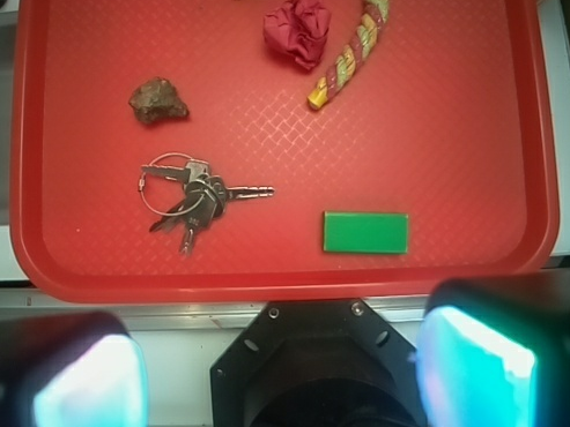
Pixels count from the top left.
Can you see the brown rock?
yes

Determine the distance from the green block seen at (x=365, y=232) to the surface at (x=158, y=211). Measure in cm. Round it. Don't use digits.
fifteen centimetres

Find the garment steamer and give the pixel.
not in the image

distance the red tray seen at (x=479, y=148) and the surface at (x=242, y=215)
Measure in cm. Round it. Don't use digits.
nineteen centimetres

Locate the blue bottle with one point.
not in the image

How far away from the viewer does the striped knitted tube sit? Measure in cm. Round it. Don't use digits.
twenty-eight centimetres

